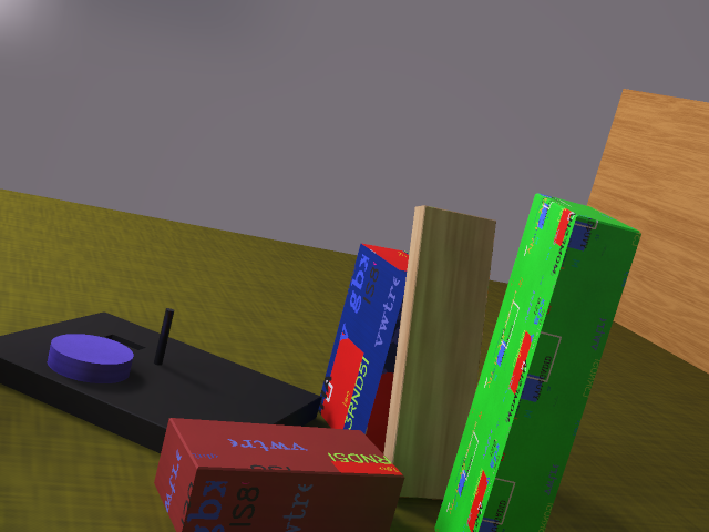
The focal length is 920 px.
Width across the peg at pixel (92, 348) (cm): 4.3 cm
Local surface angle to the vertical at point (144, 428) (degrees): 0°
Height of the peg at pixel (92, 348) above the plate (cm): 1.1 cm
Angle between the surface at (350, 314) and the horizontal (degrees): 90°
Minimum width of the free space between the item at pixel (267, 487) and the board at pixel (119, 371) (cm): 0.7 cm
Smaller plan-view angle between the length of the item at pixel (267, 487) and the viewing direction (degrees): 62°
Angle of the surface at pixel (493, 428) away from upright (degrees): 0°
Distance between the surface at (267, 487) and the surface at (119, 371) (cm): 13.5 cm
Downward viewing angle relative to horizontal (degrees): 11°
